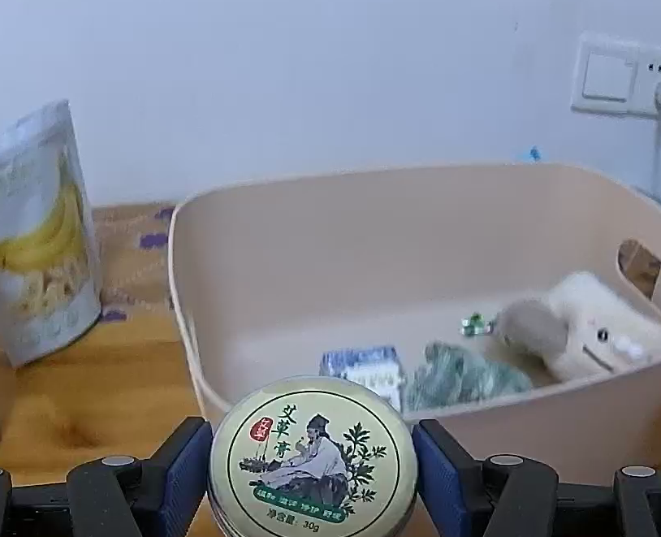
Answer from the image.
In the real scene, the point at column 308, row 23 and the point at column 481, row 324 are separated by 32.3 cm, point to point.
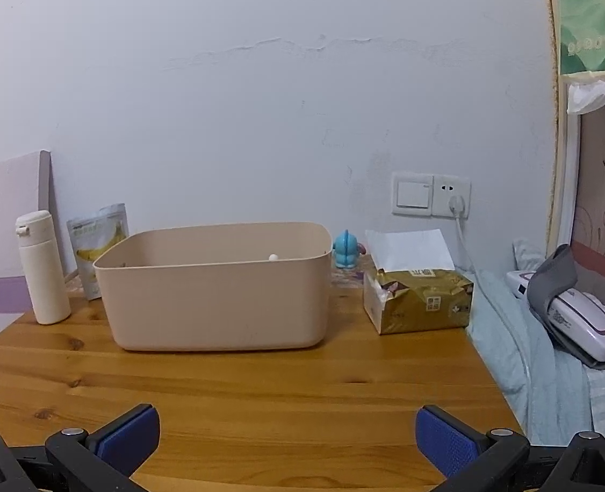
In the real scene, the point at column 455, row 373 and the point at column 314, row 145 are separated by 54.9 cm, point to point.
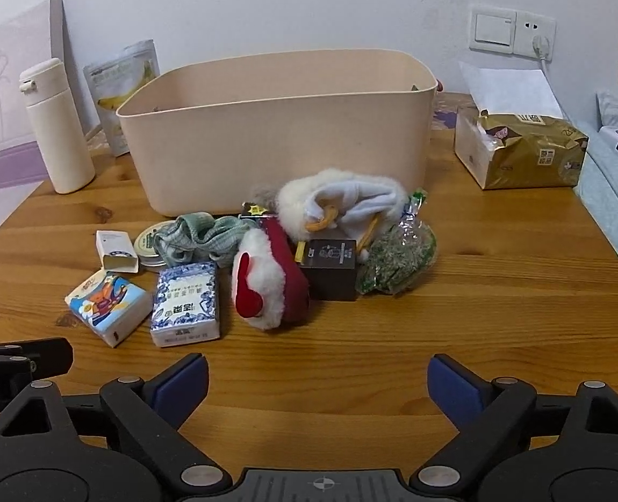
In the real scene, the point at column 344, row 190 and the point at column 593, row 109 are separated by 71.4 cm, point to point.
